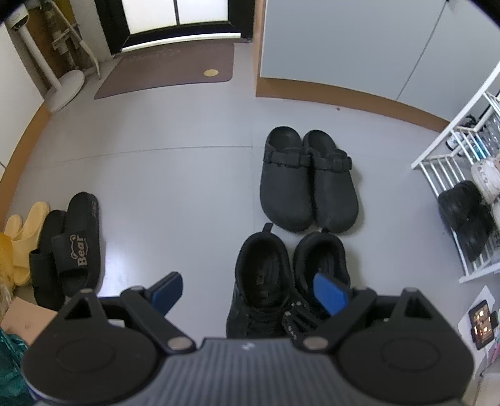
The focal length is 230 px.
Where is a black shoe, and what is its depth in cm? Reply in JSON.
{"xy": [262, 275], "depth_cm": 44.3}
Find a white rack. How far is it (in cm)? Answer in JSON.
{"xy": [443, 171], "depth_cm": 59.9}
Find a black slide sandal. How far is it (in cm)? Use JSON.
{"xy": [77, 251], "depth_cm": 41.3}
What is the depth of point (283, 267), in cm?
40.2
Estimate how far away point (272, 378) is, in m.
0.048
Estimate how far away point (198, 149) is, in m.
0.604
